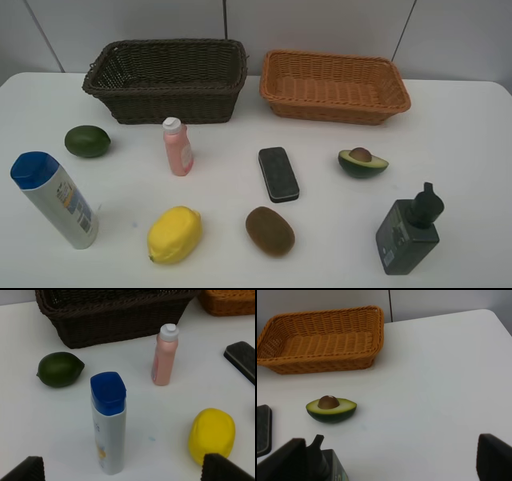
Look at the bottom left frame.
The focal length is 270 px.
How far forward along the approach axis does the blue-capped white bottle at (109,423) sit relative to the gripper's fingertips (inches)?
5.3 inches in the pointing direction.
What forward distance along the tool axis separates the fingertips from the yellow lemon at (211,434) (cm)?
21.1 centimetres in the pointing direction.
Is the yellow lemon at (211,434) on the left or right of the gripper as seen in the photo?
From what I can see, right.
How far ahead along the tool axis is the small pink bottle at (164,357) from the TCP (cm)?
I'd say 31.8 centimetres.
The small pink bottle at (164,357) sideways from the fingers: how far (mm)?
Probably 78 millimetres to the right.
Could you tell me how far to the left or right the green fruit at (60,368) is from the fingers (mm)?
About 92 millimetres to the left.
